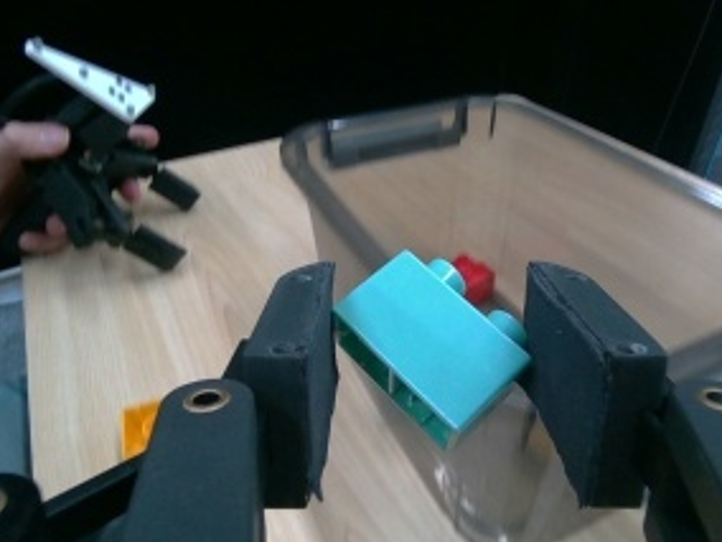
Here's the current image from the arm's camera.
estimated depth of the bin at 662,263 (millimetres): 274
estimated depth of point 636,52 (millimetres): 1314
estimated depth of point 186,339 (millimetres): 367
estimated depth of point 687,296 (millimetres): 263
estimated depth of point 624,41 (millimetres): 1332
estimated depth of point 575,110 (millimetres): 1513
